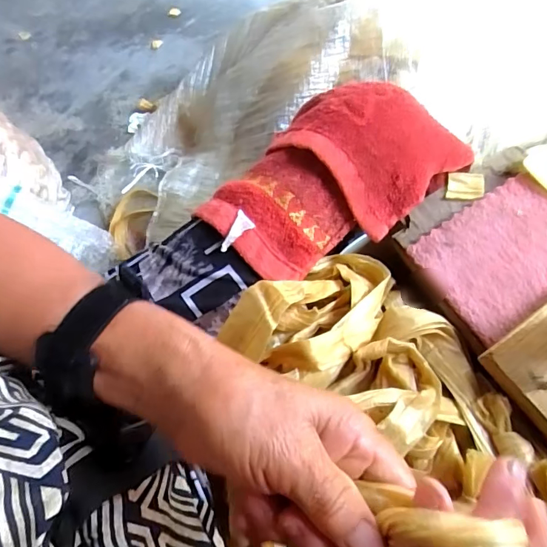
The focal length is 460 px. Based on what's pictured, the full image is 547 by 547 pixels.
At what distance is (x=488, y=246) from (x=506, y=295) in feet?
0.142

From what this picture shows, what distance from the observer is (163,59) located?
90.7cm

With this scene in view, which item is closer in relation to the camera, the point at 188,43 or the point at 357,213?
the point at 357,213

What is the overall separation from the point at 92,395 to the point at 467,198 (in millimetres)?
342

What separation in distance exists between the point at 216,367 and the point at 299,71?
56.2 cm

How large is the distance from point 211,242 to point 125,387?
0.543 ft

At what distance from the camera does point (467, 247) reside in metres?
0.383

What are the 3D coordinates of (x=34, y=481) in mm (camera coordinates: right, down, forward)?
(-107, 93, 206)

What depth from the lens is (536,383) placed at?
1.070 ft

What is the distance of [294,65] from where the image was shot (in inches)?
25.81

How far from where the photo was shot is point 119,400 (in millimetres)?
230

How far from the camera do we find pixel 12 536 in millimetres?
191

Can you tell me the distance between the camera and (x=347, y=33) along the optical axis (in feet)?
2.080

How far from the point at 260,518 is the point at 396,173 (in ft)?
0.858

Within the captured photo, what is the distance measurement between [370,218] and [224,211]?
117 millimetres

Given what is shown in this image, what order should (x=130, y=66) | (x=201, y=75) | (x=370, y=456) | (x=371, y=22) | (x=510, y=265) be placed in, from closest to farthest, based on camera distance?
(x=370, y=456) < (x=510, y=265) < (x=371, y=22) < (x=201, y=75) < (x=130, y=66)

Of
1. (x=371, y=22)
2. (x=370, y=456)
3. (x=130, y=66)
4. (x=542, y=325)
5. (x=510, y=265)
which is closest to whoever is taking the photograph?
(x=370, y=456)

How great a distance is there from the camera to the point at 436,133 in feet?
1.224

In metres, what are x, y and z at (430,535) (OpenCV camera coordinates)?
(0.059, 0.099, 0.173)

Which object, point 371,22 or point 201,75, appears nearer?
point 371,22

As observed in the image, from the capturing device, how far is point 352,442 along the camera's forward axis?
0.208 meters

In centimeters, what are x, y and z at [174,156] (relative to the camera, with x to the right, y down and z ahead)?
(-16.8, -20.0, 78.2)

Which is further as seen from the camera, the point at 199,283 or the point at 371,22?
the point at 371,22
